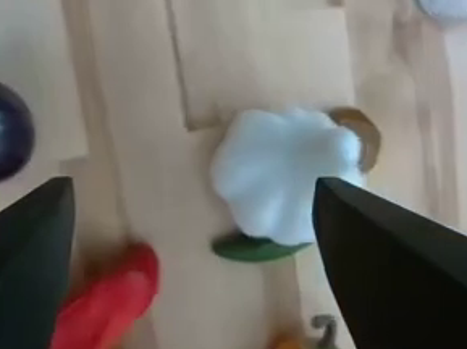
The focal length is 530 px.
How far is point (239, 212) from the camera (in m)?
0.214
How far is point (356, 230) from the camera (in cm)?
9.4
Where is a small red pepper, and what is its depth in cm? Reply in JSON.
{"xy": [97, 319], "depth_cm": 19.9}
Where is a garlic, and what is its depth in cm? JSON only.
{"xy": [283, 149], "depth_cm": 20.5}
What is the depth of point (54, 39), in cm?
21.2
